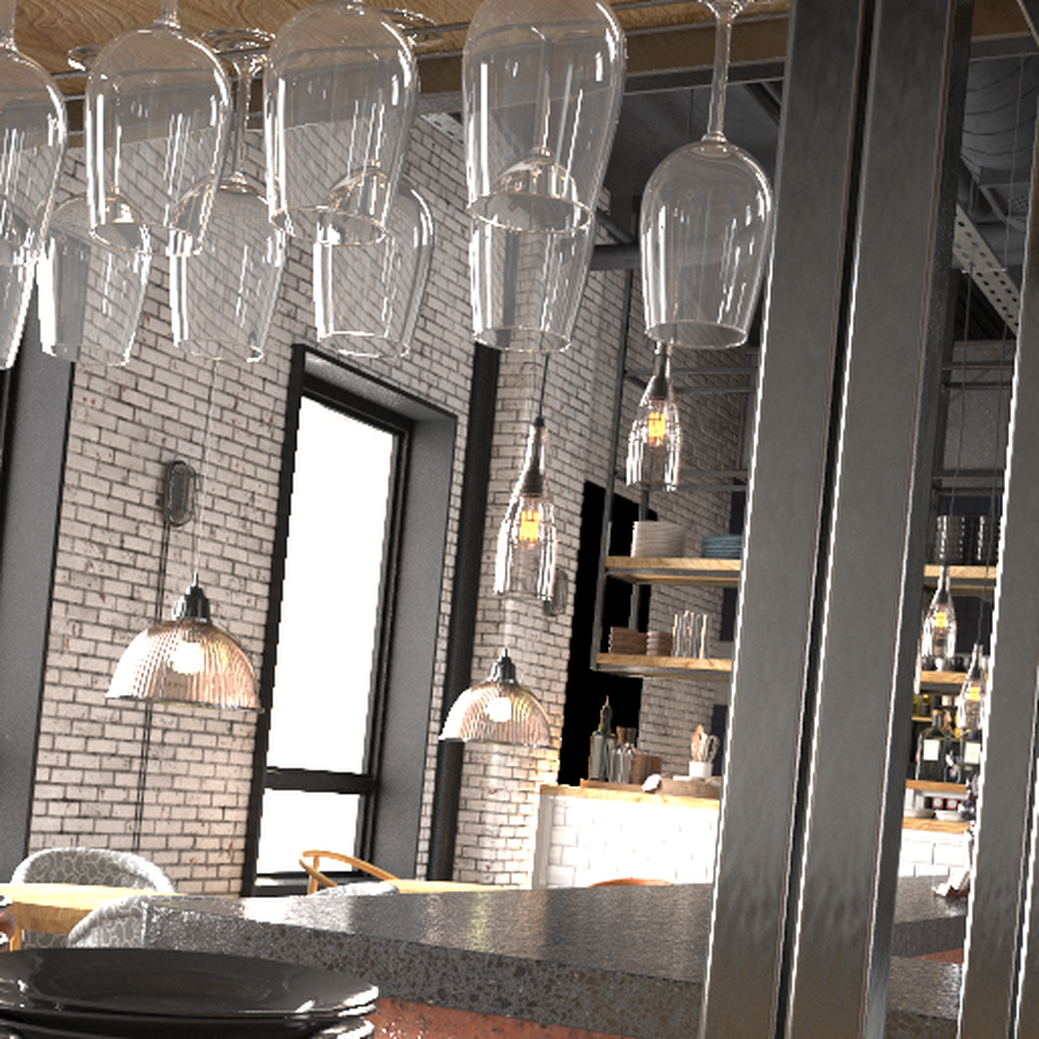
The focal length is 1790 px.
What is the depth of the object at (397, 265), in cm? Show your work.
Edge pixels: (427, 19), (344, 356)
Physical span ≈ 28.8 cm
Span in pixels = √((427 − 344)² + (356 − 19)²) = 347 px
Depth = focal length × physical span / span in pixels = 1790 × 28.8 / 347 = 148.6 cm
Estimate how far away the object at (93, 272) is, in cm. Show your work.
Edge pixels: (83, 196), (83, 365)
Physical span ≈ 15.3 cm
Span in pixels = 365 − 196 = 169 px
Depth = focal length × physical span / span in pixels = 1790 × 15.3 / 169 = 162.1 cm
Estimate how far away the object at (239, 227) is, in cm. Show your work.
Edge pixels: (262, 31), (214, 360)
Physical span ≈ 28.9 cm
Span in pixels = √((262 − 214)² + (360 − 31)²) = 332 px
Depth = focal length × physical span / span in pixels = 1790 × 28.9 / 332 = 155.8 cm
